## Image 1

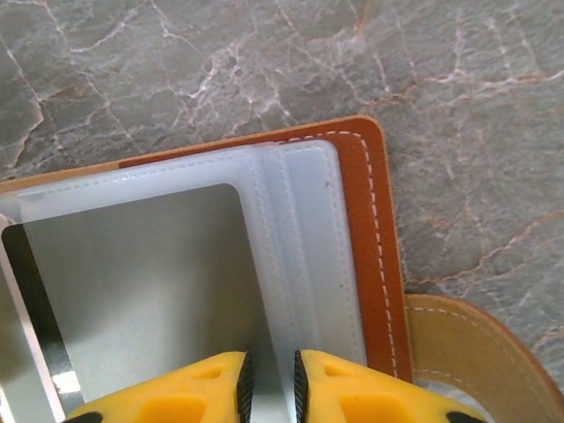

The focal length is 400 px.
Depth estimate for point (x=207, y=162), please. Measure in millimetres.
Seen from the camera, point (x=207, y=162) lies at a depth of 82 millimeters.
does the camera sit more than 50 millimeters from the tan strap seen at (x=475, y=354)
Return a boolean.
True
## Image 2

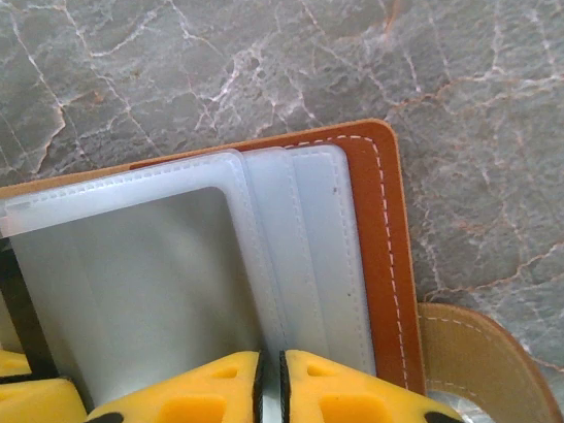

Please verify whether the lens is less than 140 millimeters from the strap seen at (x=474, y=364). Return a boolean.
True
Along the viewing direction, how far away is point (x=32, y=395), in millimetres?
The picture puts point (x=32, y=395) at a depth of 80 millimeters.
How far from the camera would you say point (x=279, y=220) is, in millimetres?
From the lens, point (x=279, y=220) is about 84 millimeters away.
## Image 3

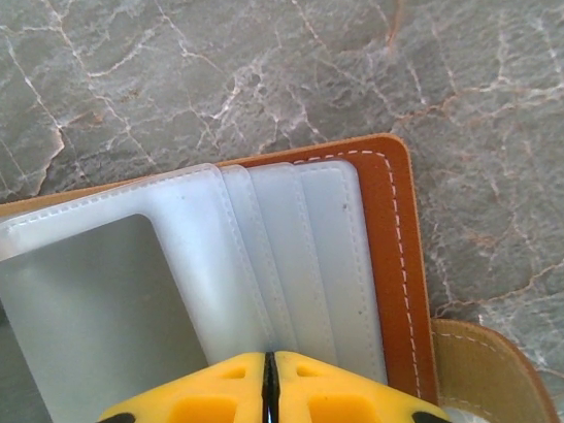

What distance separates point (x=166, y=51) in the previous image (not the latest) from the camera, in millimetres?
Point (x=166, y=51) in the previous image (not the latest) has a depth from the camera of 87 millimeters.
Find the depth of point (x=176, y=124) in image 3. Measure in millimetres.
Looking through the camera, point (x=176, y=124) in image 3 is about 88 millimeters away.
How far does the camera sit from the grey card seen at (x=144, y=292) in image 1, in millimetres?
In camera coordinates, the grey card seen at (x=144, y=292) in image 1 has a depth of 91 millimeters.
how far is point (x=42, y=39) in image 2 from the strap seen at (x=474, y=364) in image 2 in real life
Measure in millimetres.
distance from the strap seen at (x=474, y=364) in image 2 to point (x=42, y=39) in image 2 is roughly 121 millimeters
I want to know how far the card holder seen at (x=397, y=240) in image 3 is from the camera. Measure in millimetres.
Measured from the camera, the card holder seen at (x=397, y=240) in image 3 is 82 millimeters away.
